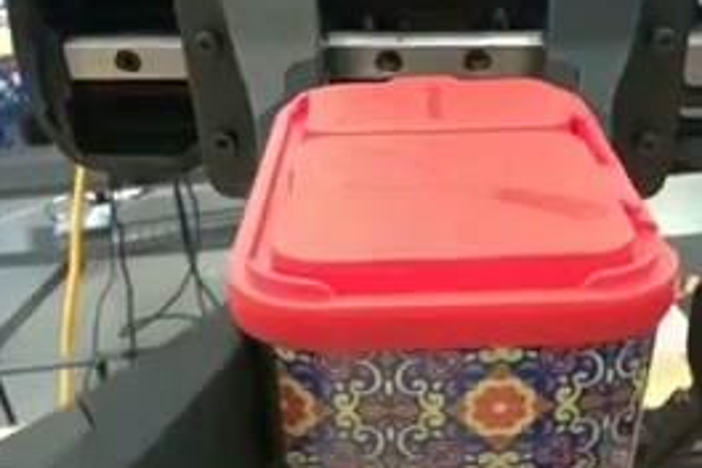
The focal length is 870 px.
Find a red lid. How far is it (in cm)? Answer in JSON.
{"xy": [448, 232], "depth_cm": 8.9}
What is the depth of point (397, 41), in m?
0.189
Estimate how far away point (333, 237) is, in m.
0.089
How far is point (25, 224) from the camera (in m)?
2.486
